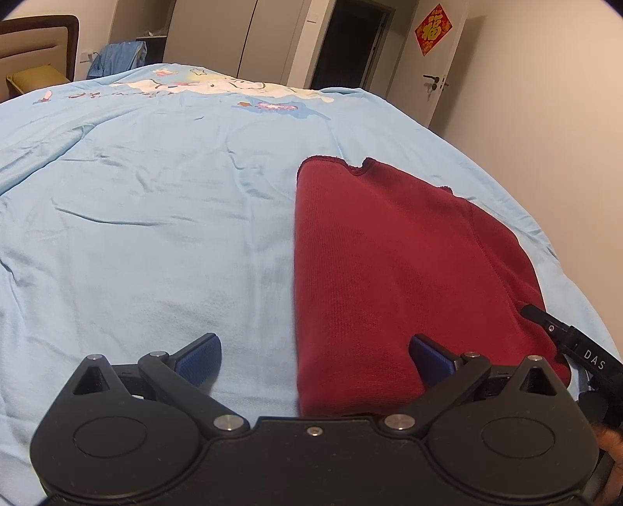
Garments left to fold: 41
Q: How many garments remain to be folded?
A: There are 41 garments left to fold.
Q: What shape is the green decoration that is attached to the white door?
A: The decoration is red, not green; it is diamond-shaped.
Q: Is the light blue bedsheet @ (136, 233) nearer the camera than the dark doorway @ (346, 46) is?
A: Yes
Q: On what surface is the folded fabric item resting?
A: It is resting on a bed covered with a light blue sheet.
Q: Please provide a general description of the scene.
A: A folded dark red cloth item lies on a bed covered with a light blue sheet bearing a printed design toward the far end. A black gripper with dark blue pads is in the foreground. A headboard, pale cabinet doors, a dark doorway and a white door with a red decoration are visible in the background.
Q: Is pixel (434, 102) located more distant from the camera compared to pixel (275, 150)?
A: Yes
Q: How far does the camera sit from pixel (518, 218) (meters)? Round it.
A: About 0.50 m.
